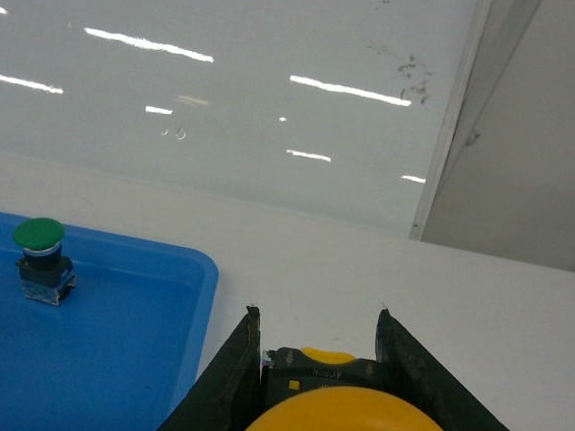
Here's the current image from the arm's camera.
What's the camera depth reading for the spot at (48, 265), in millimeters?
about 340 mm
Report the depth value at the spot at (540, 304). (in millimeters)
about 540 mm
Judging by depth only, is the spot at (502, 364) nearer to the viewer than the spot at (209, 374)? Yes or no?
no
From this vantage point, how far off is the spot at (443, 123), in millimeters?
about 586 mm
